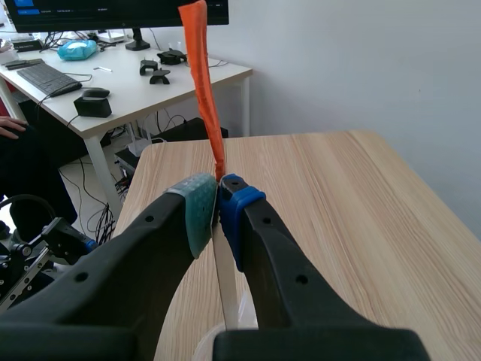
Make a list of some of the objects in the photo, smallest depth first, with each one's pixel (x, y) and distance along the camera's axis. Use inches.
1. small black box: [85, 106]; 33.2 in
2. black computer mouse: [93, 92]; 36.2 in
3. white desk: [131, 97]; 38.4 in
4. black plastic part: [160, 74]; 41.6 in
5. black keyboard: [52, 83]; 41.9 in
6. black plastic part: [145, 65]; 44.9 in
7. black plastic part: [171, 57]; 48.3 in
8. blue wipes package: [74, 50]; 52.9 in
9. black plastic part: [138, 44]; 57.9 in
10. small black box: [31, 45]; 60.6 in

